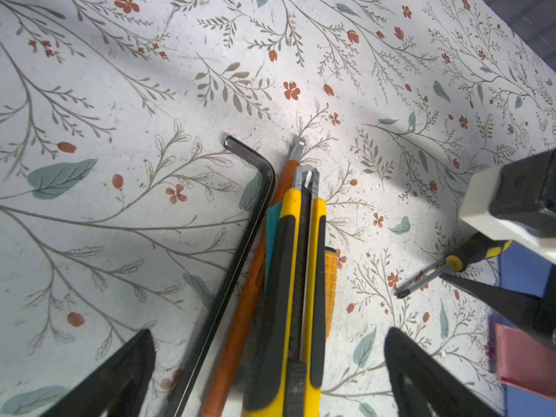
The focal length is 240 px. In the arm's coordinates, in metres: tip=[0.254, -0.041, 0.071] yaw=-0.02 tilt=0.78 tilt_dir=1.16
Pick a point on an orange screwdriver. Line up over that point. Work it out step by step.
Orange screwdriver: at (239, 329)
Spot straight below the gripper: (233, 317)
Offset right in the image ~ 0.003 m
Offset up in the image ~ -0.006 m
Image right, in the arm's axes = (cos(yaw), sin(yaw)) = (cos(-0.02), sin(-0.02)) = (1.000, -0.020)
Image up, in the arm's axes = (-sin(yaw), cos(yaw)) = (0.020, 1.000)
Move = offset right * image right + offset up * image up = 0.003 * (1.000, -0.020) + (-0.006) * (0.020, 1.000) = (0.003, -0.006) m
New position = tip + move = (0.254, -0.041) + (0.003, -0.006) = (0.257, -0.047) m
Distance to move = sqrt(0.003**2 + (-0.006)**2) = 0.007 m
Lined up already (within 0.02 m)? 0.007 < 0.02, so yes
